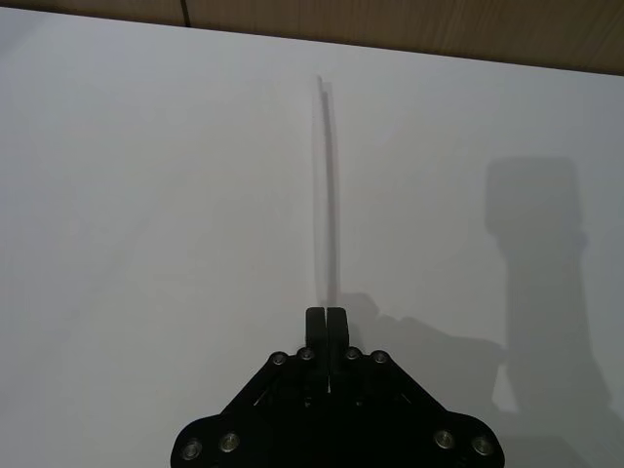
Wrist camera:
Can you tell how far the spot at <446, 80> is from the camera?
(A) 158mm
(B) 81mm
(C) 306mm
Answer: C
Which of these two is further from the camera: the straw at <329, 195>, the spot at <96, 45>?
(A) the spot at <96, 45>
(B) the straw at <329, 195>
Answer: A
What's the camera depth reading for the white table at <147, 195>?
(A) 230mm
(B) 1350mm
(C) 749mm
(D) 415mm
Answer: A
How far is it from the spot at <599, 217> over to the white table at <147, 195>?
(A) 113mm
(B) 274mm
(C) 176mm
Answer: B
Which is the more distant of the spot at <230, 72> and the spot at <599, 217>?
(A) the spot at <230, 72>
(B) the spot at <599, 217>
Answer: A
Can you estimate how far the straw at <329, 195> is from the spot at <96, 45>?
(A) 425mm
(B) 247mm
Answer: B
